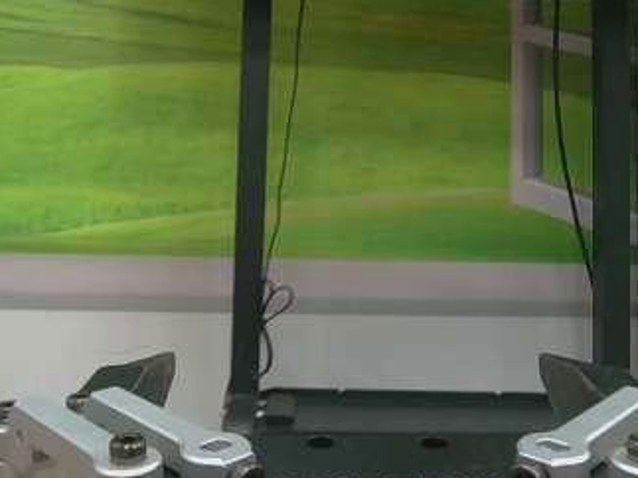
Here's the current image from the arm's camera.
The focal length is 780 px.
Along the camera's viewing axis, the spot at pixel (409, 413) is 1020 millimetres out.
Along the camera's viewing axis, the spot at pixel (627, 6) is 1094 millimetres out.
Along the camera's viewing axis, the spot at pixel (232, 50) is 1195 millimetres out.
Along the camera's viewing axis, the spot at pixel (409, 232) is 1218 millimetres out.
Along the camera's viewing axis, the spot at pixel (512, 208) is 1230 millimetres out.
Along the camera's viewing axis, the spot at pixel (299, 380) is 1210 millimetres out.
